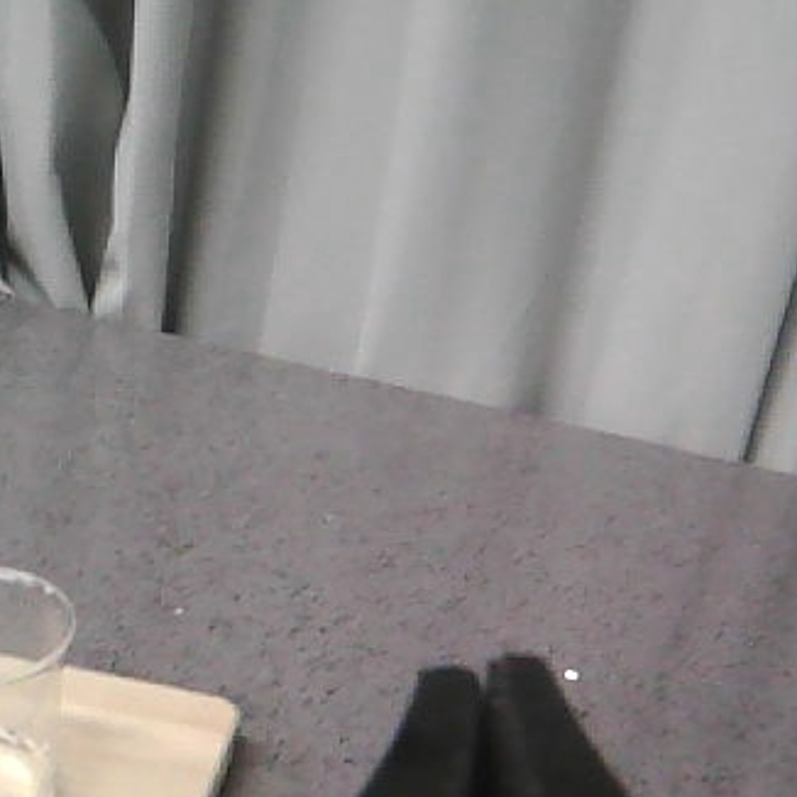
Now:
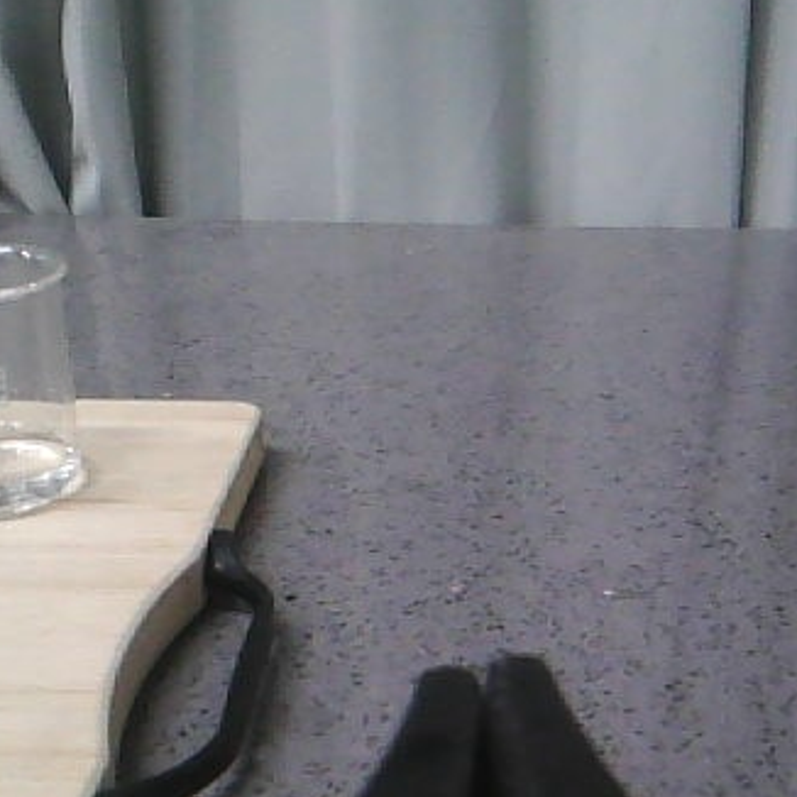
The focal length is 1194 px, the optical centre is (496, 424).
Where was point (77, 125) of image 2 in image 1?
[114, 235]
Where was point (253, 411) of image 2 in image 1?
[231, 715]
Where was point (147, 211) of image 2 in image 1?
[167, 326]
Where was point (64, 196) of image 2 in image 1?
[88, 296]
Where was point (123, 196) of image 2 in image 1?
[146, 308]
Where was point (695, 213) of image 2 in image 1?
[704, 440]
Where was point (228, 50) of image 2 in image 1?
[279, 188]
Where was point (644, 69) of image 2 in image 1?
[682, 297]
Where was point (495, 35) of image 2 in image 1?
[544, 235]
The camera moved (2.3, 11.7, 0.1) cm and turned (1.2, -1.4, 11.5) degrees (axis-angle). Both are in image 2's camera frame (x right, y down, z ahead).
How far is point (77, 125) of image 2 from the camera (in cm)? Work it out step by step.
Match in image 1: (114, 235)
Lens distortion: small
With the camera's turn undone = (114, 235) rotated by (-1.2, 1.4, -11.5) degrees = (119, 338)
Parallax in y = 338 - 125 = 213 px
Pixels from centre = 338 - 424 = -86 px
Depth = (focal length * move down - pixels from centre * move ahead) / parallax = (1194 * 11.7 - (-86) * 0.1) / 213 = (13969.8 - (-8.6)) / 213 = 13978.4 / 213 = 65.6 cm
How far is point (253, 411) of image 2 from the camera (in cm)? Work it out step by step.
Match in image 1: (231, 715)
Lens distortion: small
With the camera's turn undone = (231, 715) rotated by (-1.2, 1.4, -11.5) degrees = (326, 784)
Parallax in y = 784 - 411 = 373 px
Pixels from centre = 784 - 424 = 360 px
Depth = (focal length * move down - pixels from centre * move ahead) / parallax = (1194 * 11.7 - 360 * 0.1) / 373 = (13969.8 - 36) / 373 = 13933.8 / 373 = 37.4 cm
